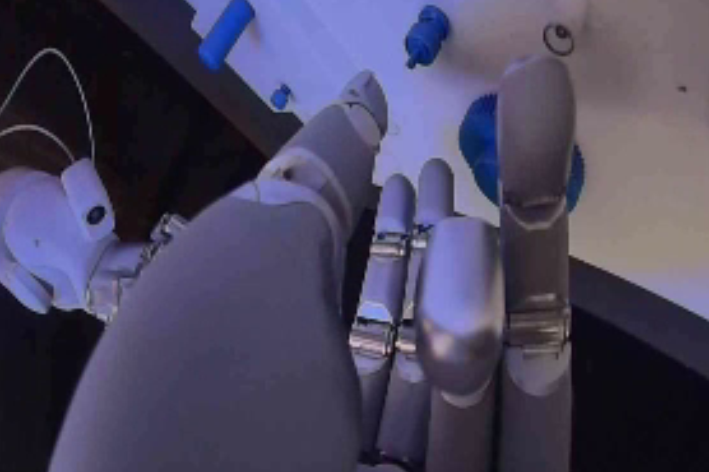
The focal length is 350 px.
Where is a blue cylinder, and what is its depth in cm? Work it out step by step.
Pixel: (238, 14)
Edges: (205, 62), (246, 1)
Apparent span = √((246 - 205)² + (62 - 1)²) = 73 px
Real span ≈ 3.8 cm
Distance from the camera = focal length · real span / apparent span = 350 · 3.8 / 73 = 18.2 cm
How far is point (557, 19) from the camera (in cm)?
8.3
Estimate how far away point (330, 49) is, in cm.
19.2
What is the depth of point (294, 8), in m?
0.18
